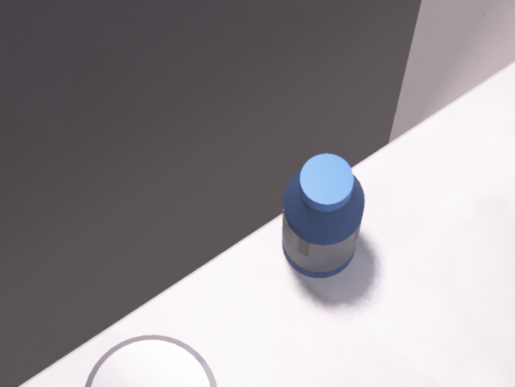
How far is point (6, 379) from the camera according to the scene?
4.649 feet

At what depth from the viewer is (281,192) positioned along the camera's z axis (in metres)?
1.45

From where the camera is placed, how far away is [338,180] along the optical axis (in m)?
0.79

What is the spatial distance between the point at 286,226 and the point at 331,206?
0.06 m

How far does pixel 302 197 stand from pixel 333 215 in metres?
0.02

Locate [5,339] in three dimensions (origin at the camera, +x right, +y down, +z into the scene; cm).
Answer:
(-23.4, 13.6, 130.8)

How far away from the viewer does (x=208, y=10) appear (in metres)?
0.97

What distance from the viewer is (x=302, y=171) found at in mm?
787

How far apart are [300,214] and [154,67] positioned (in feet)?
0.78

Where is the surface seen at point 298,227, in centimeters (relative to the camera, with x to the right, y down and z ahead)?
(2.4, 2.0, 81.3)

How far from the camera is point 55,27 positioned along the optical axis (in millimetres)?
858

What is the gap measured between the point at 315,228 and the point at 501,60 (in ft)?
3.20

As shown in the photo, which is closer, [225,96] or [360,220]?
[360,220]

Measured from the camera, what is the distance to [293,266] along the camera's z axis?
0.89 meters

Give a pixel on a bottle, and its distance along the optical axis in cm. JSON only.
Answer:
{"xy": [322, 217], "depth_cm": 79.9}

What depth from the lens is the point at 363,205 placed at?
32.19 inches

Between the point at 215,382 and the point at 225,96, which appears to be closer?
the point at 215,382
